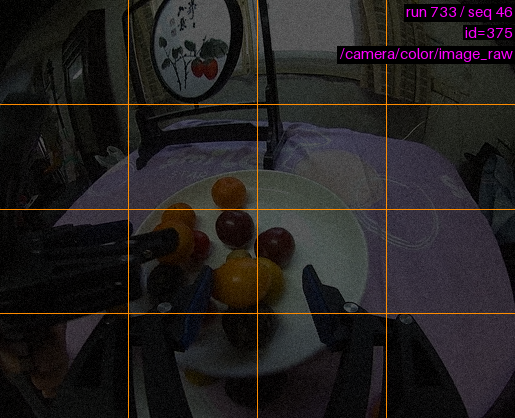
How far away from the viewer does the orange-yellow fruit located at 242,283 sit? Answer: roughly 0.125m
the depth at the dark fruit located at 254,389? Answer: roughly 0.104m
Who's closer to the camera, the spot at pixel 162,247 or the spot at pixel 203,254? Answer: the spot at pixel 162,247
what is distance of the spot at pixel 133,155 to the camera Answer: roughly 0.474m
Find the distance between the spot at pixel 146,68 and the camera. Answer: roughly 0.741m
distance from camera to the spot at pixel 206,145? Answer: roughly 0.447m
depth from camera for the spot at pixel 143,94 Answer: roughly 0.371m
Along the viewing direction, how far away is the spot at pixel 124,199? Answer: roughly 0.326m
